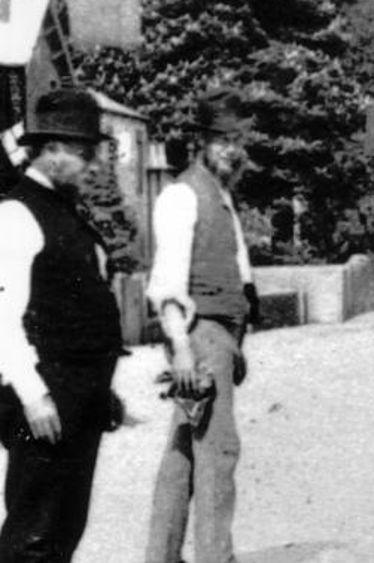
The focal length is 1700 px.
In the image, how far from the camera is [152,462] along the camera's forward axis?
799 centimetres

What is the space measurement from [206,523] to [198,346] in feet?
1.85

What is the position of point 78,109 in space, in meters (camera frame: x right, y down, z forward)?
(-0.26, -0.41, 4.07)

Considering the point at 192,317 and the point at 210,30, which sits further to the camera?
the point at 210,30

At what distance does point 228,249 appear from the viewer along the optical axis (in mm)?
5413

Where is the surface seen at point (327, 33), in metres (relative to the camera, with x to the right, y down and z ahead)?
(1.15, -2.03, 13.93)

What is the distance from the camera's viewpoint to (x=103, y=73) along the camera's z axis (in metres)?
10.6

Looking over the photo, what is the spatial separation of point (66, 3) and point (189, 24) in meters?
1.34

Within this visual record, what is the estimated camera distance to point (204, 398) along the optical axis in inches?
210

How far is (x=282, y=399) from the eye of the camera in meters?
10.6

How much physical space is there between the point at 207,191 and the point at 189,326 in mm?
436

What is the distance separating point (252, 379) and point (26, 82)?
13.4 ft

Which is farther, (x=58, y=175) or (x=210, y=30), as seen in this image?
(x=210, y=30)

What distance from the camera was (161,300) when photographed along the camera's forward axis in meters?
5.31

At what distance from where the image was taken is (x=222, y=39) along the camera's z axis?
529 inches

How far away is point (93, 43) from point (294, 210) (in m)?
4.85

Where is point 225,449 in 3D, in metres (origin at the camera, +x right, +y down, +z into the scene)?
(0.12, 0.53, 5.38)

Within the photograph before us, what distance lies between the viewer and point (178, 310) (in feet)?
17.4

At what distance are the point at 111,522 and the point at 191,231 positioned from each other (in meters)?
1.60

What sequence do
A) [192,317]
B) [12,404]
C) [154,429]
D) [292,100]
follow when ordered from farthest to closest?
[292,100], [154,429], [192,317], [12,404]

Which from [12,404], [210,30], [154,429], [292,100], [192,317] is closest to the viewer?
[12,404]

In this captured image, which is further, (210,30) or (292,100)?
(292,100)

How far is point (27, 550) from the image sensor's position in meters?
4.13
